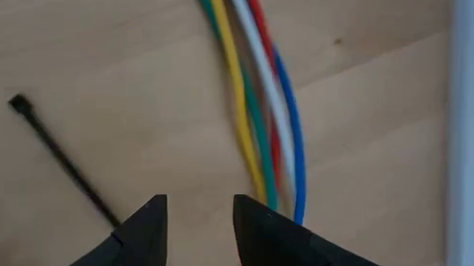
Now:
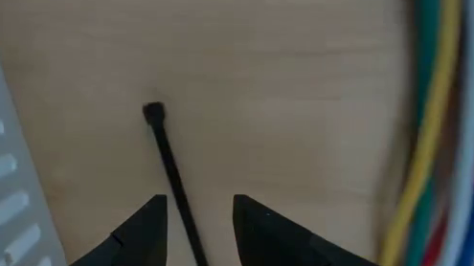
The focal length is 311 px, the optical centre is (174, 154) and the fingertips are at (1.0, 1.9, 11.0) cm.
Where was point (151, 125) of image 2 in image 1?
[23, 116]
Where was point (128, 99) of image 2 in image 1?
out of view
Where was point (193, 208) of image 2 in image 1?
[89, 176]
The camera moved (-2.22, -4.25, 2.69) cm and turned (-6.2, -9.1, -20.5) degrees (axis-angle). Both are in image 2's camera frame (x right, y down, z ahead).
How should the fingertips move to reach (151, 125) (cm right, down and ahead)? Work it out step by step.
In image 1: (23, 116)
Lens distortion: small
Corrected for the turn = (23, 116) rotated by (6.2, 9.1, 20.5) degrees = (104, 44)
Parallax in y = 44 - 125 = -81 px
Pixels from centre = 44 - 154 = -110 px
Depth = (focal length * move down - pixels from centre * move ahead) / parallax = (311 * (-4.25) - (-110) * 2.69) / (-81) = (-1321.75 - (-295.9)) / (-81) = -1025.85 / (-81) = 12.7 cm
Right of the camera = (x - centre x) * depth / focal length = (151 - 174) * 12.7 / 311 = -0.9 cm
Down from the camera = (y - centre y) * depth / focal length = (125 - 154) * 12.7 / 311 = -1.2 cm
Offset = (right, down, depth) - fingertips = (-0.9, -1.2, 12.7) - (1.0, 1.9, 11.0) = (-1.9, -3.1, 1.7) cm
Is that point where the fingertips would close? no
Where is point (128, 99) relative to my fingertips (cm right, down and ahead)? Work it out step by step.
In image 1: out of view, so can't triangulate
Estimated depth ~ 12.3 cm
Right of the camera = (x - centre x) * depth / focal length = (128 - 174) * 12.3 / 311 = -1.8 cm
Down from the camera = (y - centre y) * depth / focal length = (99 - 154) * 12.3 / 311 = -2.2 cm
Offset = (right, down, depth) - fingertips = (-1.8, -2.2, 12.3) - (1.0, 1.9, 11.0) = (-2.8, -4.1, 1.3) cm
Is that point where the fingertips would close? no
